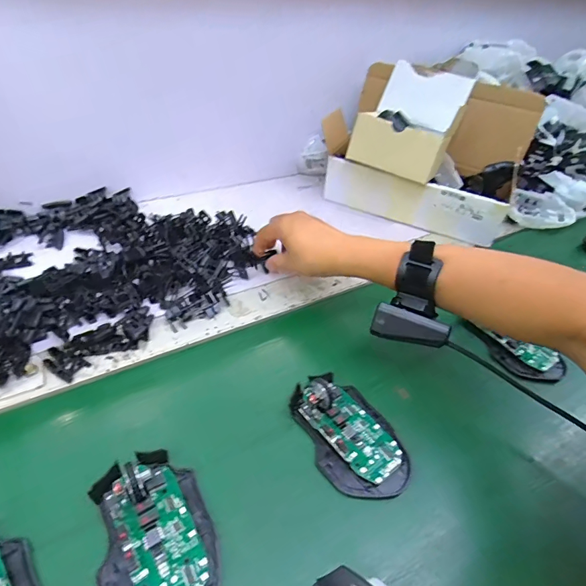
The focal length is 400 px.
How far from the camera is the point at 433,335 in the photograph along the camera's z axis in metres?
0.36

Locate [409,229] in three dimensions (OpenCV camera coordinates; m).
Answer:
(0.178, -0.097, 0.606)

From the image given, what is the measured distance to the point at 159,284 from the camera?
44.4 centimetres

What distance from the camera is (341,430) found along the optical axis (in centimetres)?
33.9

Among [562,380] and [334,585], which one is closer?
[334,585]

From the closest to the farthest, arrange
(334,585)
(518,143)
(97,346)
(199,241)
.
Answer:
(334,585)
(97,346)
(199,241)
(518,143)

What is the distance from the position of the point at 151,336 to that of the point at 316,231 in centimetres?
19.9

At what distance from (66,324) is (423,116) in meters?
0.59

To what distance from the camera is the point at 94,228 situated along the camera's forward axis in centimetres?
52.7

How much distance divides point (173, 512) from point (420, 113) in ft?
2.10

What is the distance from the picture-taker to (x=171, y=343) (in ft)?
1.31

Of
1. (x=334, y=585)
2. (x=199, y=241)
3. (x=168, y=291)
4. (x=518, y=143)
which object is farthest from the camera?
(x=518, y=143)

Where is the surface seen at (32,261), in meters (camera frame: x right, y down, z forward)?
(-0.308, -0.038, 0.469)

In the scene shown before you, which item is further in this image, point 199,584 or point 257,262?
point 257,262

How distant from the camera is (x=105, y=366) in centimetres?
37.2

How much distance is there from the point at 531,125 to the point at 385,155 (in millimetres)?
218

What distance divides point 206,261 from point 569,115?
79.7 cm

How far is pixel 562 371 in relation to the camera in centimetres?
40.4

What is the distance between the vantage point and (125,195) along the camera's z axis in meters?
0.58

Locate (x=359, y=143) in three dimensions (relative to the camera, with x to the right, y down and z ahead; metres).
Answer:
(0.096, -0.218, 0.578)

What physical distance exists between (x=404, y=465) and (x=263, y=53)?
67.3 cm

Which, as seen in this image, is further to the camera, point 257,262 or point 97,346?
point 257,262

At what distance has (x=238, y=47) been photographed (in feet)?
2.26
